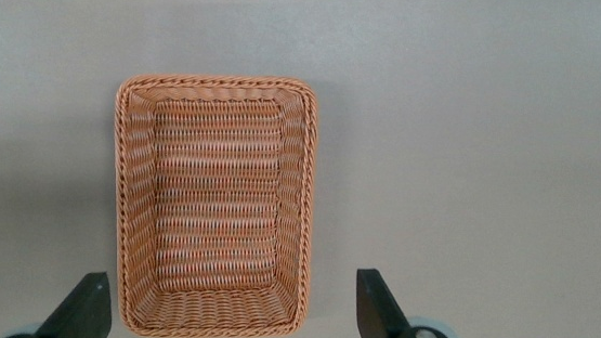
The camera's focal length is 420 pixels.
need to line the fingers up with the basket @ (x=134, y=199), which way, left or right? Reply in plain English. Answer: Relative to my fingers, the basket @ (x=134, y=199) is on my left.
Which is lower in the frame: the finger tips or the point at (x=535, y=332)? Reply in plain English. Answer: The point at (x=535, y=332) is lower in the frame.
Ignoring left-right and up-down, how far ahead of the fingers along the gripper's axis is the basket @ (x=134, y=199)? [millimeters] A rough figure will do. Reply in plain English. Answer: Looking down the gripper's axis, the fingertips are behind the basket @ (x=134, y=199) by 369 millimeters.
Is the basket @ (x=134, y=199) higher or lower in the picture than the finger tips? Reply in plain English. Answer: The basket @ (x=134, y=199) is higher in the picture.
